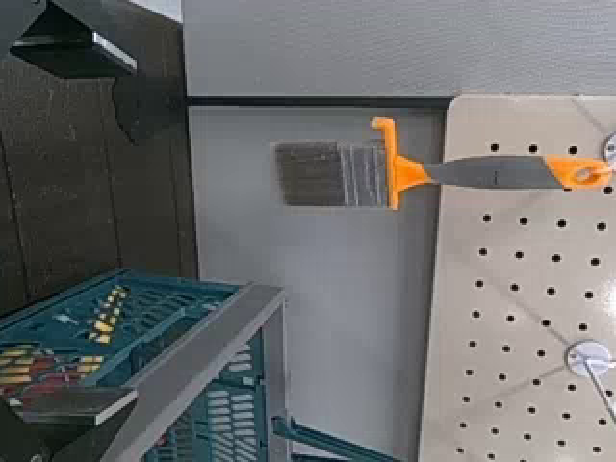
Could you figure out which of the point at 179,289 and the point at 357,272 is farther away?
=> the point at 357,272
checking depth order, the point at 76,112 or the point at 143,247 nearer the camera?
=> the point at 76,112
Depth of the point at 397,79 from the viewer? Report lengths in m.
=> 0.359m
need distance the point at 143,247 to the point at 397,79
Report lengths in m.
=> 0.277m
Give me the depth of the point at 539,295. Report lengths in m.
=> 0.336m
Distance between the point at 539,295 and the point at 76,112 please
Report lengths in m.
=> 0.394m
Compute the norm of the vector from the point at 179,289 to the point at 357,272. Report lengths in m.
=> 0.168m
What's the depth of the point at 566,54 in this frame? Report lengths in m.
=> 0.312m
